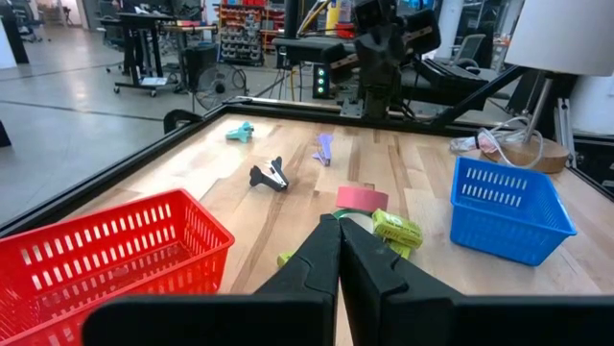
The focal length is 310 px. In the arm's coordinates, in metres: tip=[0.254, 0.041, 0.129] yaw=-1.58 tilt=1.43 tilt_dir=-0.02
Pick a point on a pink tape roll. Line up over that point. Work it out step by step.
Pink tape roll: at (359, 198)
Spot straight below the gripper: below the picture
Gap right in the picture ≈ 0.051 m
Gap up in the picture ≈ 0.207 m
Picture right, in the arm's axes = (cos(yaw), sin(yaw)) = (cos(-1.58), sin(-1.58)) = (-0.009, -1.000)
Picture up, in the arm's axes = (-sin(yaw), cos(yaw)) = (1.000, -0.009)
Move = gap right * picture right + gap up * picture up = 0.051 * (-0.009, -1.000) + 0.207 * (1.000, -0.009) = (0.207, -0.053) m
Target = tip + move = (0.254, 0.041) + (0.207, -0.053) = (0.461, -0.012) m
Distance to move = sqrt(0.207^2 + (-0.053)^2) = 0.214 m
Already lined up (within 0.02 m)? 0.214 >= 0.02, so no
